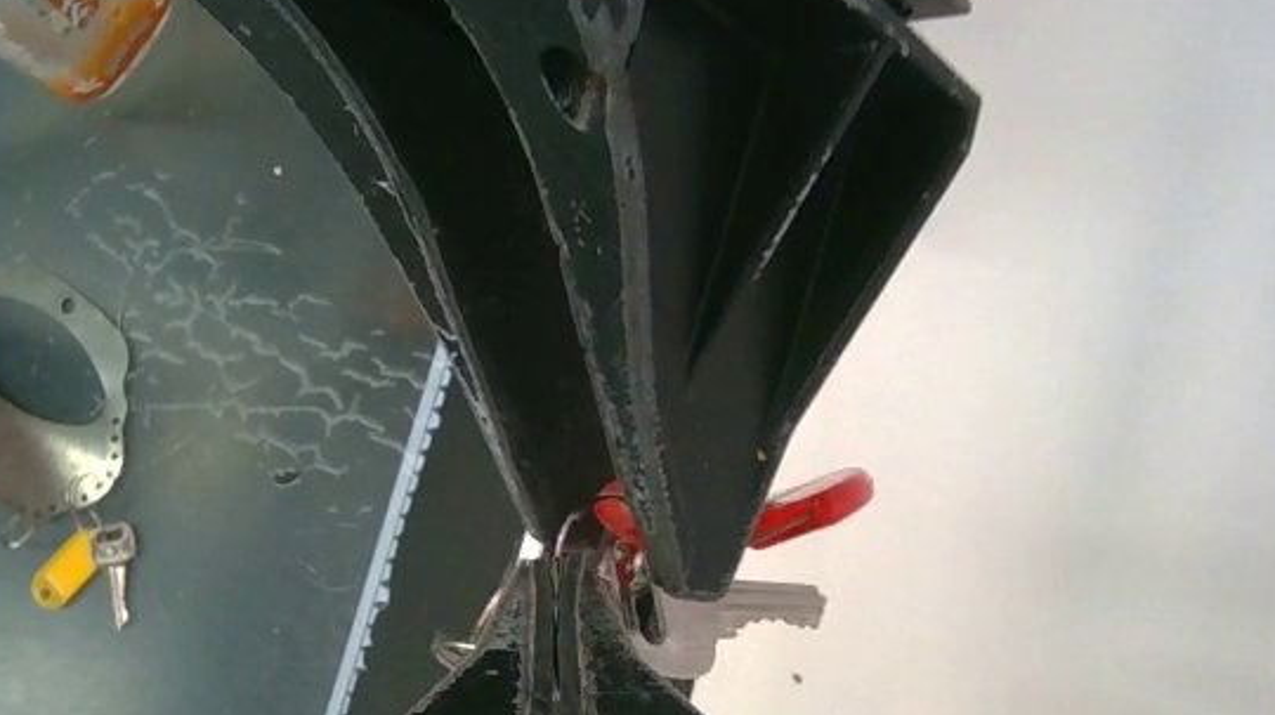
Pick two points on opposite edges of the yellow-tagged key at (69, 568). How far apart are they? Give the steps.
Actual size ≈ 4.1 cm
Edge pixels: (39, 602), (91, 544)
Apparent size = √((91 − 39)² + (602 − 544)²) = 78 px
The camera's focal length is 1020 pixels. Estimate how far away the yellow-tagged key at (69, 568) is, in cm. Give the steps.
Distance from the camera = focal length × actual size / apparent size = 1020 × 4.1 / 78 = 53.6 cm
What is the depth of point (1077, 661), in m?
0.43
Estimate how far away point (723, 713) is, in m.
0.45
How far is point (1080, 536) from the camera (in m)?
0.43
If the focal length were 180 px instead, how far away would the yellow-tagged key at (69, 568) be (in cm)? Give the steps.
Distance from the camera = focal length × actual size / apparent size = 180 × 4.1 / 78 = 9.5 cm
